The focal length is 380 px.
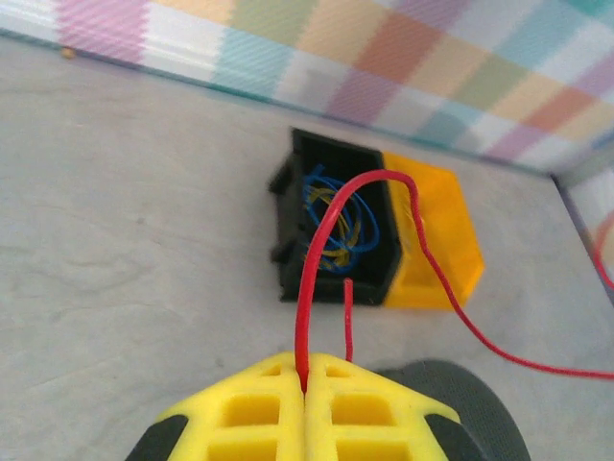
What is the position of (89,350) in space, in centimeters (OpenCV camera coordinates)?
(-17.4, 9.7, 30.7)

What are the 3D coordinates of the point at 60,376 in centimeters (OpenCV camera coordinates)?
(-18.8, 11.3, 29.1)

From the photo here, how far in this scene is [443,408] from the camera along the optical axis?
2.58 inches

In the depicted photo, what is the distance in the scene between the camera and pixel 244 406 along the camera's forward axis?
7.3cm

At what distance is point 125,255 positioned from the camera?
35.2 centimetres

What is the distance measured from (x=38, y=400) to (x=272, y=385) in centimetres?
29.6

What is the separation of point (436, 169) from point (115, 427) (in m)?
0.446

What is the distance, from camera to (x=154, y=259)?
0.363 metres

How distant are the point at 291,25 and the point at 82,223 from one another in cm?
32.3

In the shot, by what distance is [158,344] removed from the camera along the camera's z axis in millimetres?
331

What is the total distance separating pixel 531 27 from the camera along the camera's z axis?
1.602 feet

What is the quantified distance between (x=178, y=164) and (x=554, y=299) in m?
0.609

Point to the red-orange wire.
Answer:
(302, 317)

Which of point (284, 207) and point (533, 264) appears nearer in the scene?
point (284, 207)

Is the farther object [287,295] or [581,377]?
[581,377]

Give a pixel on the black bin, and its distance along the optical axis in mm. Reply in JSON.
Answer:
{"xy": [288, 230], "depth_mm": 383}

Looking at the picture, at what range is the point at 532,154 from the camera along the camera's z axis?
2.464ft

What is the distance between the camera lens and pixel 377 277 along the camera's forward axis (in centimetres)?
41.4

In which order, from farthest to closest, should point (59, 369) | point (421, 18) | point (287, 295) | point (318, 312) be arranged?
point (421, 18) → point (318, 312) → point (287, 295) → point (59, 369)
